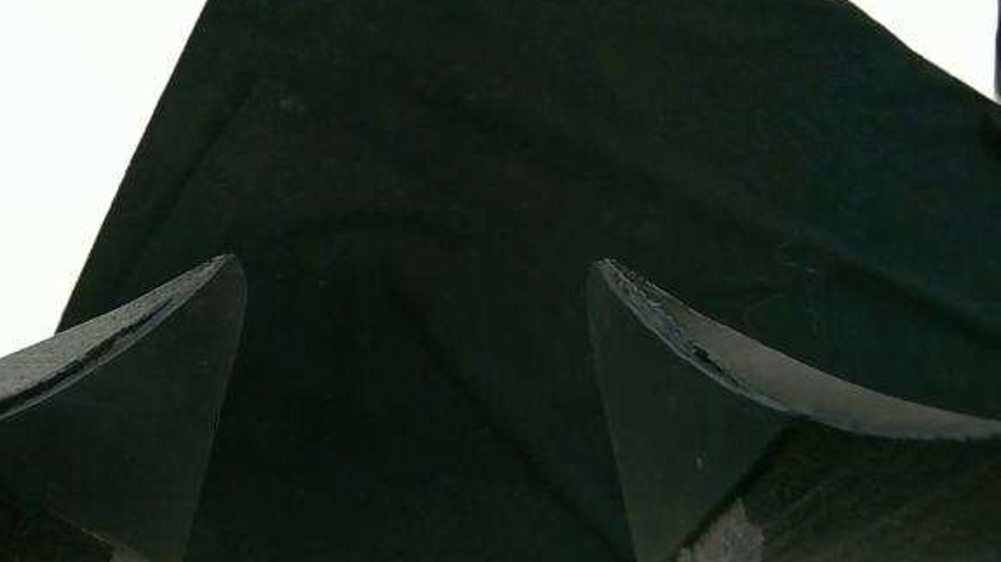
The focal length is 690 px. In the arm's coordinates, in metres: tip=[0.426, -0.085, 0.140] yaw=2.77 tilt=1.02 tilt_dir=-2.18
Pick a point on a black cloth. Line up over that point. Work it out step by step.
Black cloth: pixel (510, 65)
Spot straight below the gripper: (317, 264)
Gap right in the image ≈ 0.079 m
Gap up in the image ≈ 0.084 m
Image right, in the arm's axes = (cos(yaw), sin(yaw)) = (cos(2.77), sin(2.77)) = (-0.932, 0.363)
Image up, in the arm's axes = (-sin(yaw), cos(yaw)) = (-0.363, -0.932)
Move = gap right × image right + gap up × image up = 0.079 × (-0.932, 0.363) + 0.084 × (-0.363, -0.932) = (-0.104, -0.050) m
New position = tip + move = (0.426, -0.085) + (-0.104, -0.050) = (0.322, -0.135) m
Distance to move = √((-0.104)² + (-0.050)²) = 0.115 m
Lined up before moving (within 0.02 m)? 0.115 ≥ 0.02, so no
